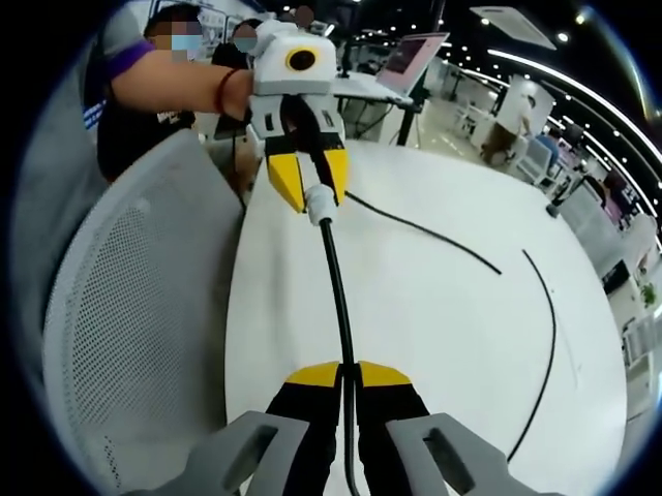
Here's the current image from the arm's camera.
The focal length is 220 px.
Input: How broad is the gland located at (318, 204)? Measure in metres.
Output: I'd put it at 0.019 metres.
